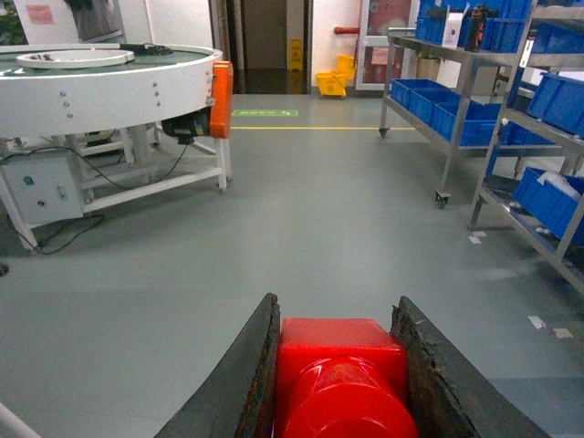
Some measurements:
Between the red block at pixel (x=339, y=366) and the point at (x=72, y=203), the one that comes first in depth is the red block at pixel (x=339, y=366).
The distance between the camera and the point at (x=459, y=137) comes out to 7.0 ft.
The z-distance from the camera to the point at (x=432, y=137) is 8.0 ft.
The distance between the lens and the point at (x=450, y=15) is 7.7 ft.
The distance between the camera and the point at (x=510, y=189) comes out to 6.7 ft.
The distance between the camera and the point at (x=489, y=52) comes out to 6.8 ft.
